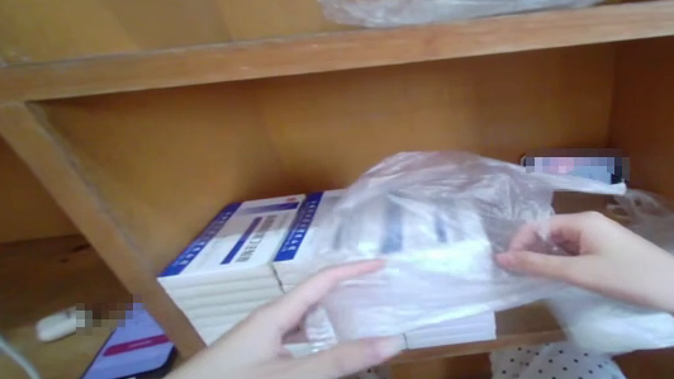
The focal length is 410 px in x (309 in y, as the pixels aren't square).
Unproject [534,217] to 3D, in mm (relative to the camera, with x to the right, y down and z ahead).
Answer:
(129, 25, 252)

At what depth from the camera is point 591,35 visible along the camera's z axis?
0.196 metres

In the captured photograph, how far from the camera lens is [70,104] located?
302mm

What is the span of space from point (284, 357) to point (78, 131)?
8.78 inches

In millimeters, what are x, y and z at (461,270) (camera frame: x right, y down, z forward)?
(83, 71, 265)

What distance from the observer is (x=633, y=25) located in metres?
0.191

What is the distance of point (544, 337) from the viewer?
0.356 meters

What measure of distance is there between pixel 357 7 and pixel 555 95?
0.382 metres

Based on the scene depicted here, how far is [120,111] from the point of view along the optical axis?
342 millimetres

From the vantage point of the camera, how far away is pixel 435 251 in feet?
0.923

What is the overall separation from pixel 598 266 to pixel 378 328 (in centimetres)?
13.2

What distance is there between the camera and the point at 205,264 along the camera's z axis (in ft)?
1.118

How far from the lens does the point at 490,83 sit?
54.6 centimetres

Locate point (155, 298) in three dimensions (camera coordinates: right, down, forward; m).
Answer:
(-0.126, 0.104, 0.346)

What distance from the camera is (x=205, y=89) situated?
471 millimetres

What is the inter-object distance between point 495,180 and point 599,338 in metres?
0.219
